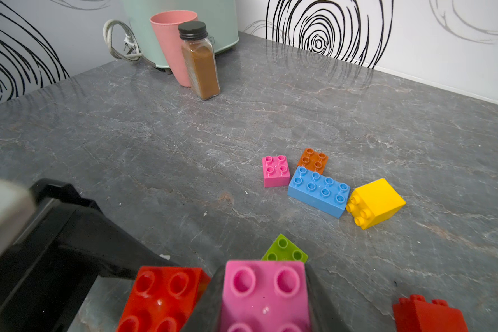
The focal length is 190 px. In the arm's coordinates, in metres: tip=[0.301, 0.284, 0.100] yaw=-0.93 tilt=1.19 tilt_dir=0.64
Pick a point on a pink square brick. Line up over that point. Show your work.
Pink square brick: at (264, 293)
Spot straight below the gripper: (264, 274)
Offset right in the picture ≈ 0.000 m
Offset up in the picture ≈ -0.011 m
Picture right, in the arm's axes = (cos(yaw), sin(yaw)) = (cos(-0.93), sin(-0.93)) = (0.598, -0.802)
Picture up, in the arm's axes = (-sin(yaw), cos(yaw)) = (0.802, 0.598)
Move = offset right * picture right + offset up * picture up = 0.000 * (0.598, -0.802) + (-0.011) * (0.802, 0.598) = (-0.009, -0.007) m
New position = tip + move = (0.301, 0.284) + (-0.009, -0.007) = (0.292, 0.277) m
Distance to move = sqrt((-0.009)^2 + (-0.007)^2) = 0.011 m
Lined up before moving (within 0.02 m)? 0.011 < 0.02, so yes
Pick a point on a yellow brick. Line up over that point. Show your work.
Yellow brick: at (374, 202)
Spot straight below the gripper: (264, 274)
Offset right in the picture ≈ 0.109 m
Offset up in the picture ≈ 0.076 m
Picture right, in the arm's axes = (cos(yaw), sin(yaw)) = (cos(-0.93), sin(-0.93)) = (0.598, -0.802)
Picture up, in the arm's axes = (-sin(yaw), cos(yaw)) = (0.802, 0.598)
Move = offset right * picture right + offset up * picture up = 0.109 * (0.598, -0.802) + 0.076 * (0.802, 0.598) = (0.126, -0.042) m
New position = tip + move = (0.301, 0.284) + (0.126, -0.042) = (0.427, 0.242) m
Distance to move = sqrt(0.126^2 + (-0.042)^2) = 0.133 m
Lined up before moving (within 0.02 m)? 0.133 >= 0.02, so no
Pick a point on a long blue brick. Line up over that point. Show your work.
Long blue brick: at (325, 194)
Spot straight below the gripper: (264, 274)
Offset right in the picture ≈ 0.067 m
Offset up in the picture ≈ 0.093 m
Picture right, in the arm's axes = (cos(yaw), sin(yaw)) = (cos(-0.93), sin(-0.93)) = (0.598, -0.802)
Picture up, in the arm's axes = (-sin(yaw), cos(yaw)) = (0.802, 0.598)
Move = offset right * picture right + offset up * picture up = 0.067 * (0.598, -0.802) + 0.093 * (0.802, 0.598) = (0.115, 0.002) m
New position = tip + move = (0.301, 0.284) + (0.115, 0.002) = (0.416, 0.286) m
Distance to move = sqrt(0.115^2 + 0.002^2) = 0.115 m
Lined up before moving (within 0.02 m)? 0.115 >= 0.02, so no
